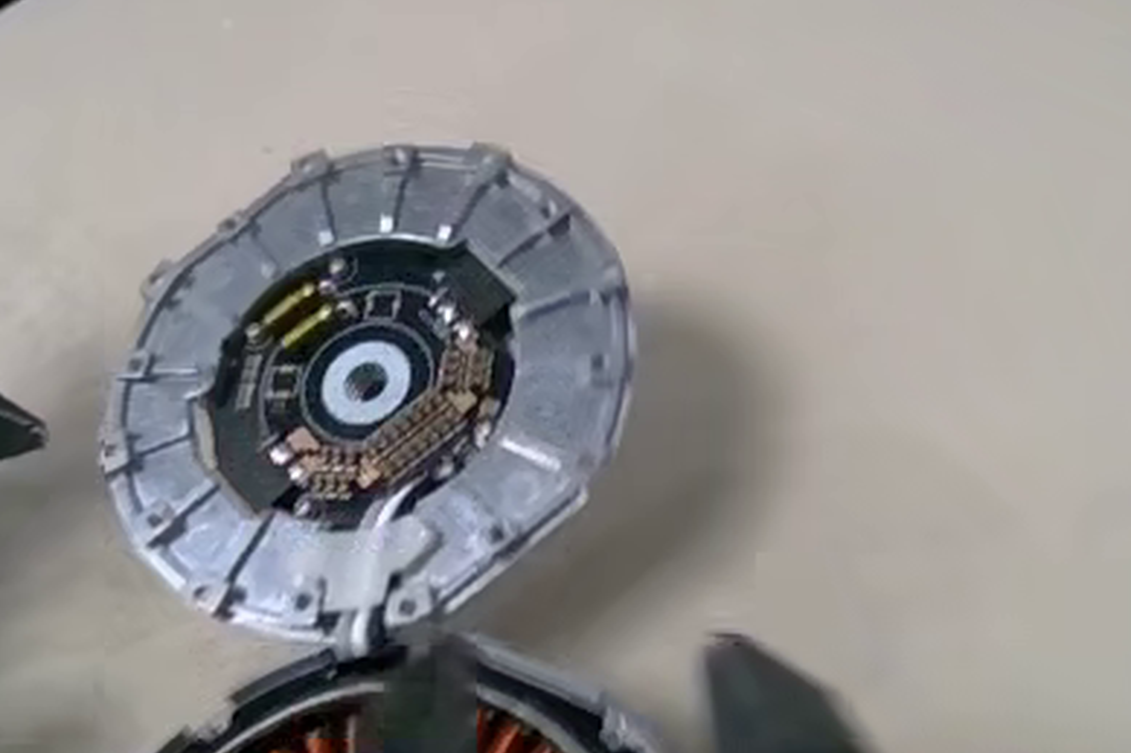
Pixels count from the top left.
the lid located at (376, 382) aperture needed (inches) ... 3.2
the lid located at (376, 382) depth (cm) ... 17.3
